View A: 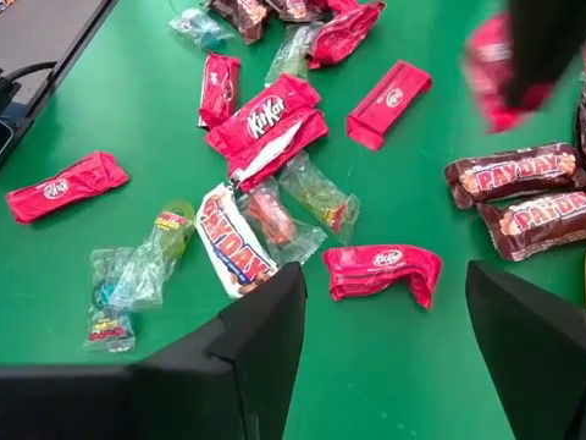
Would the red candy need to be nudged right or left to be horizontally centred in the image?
Left.
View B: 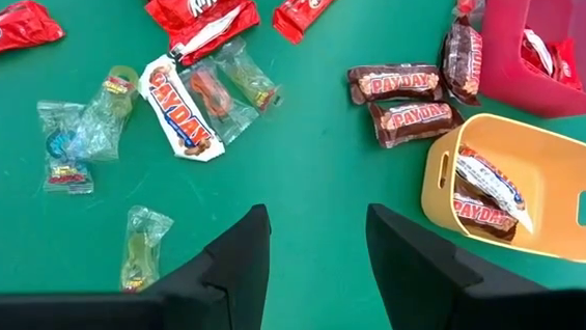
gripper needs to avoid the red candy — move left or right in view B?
Right.
